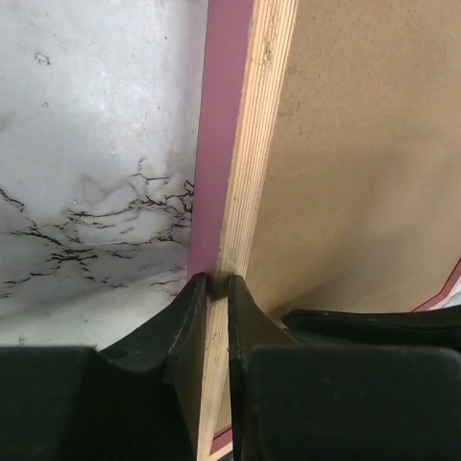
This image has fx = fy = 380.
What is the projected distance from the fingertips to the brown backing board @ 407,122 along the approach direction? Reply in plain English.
Along where the gripper points, the separation between its tips and the brown backing board @ 407,122 is 3.1 inches.

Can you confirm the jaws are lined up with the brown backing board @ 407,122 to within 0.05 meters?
No.

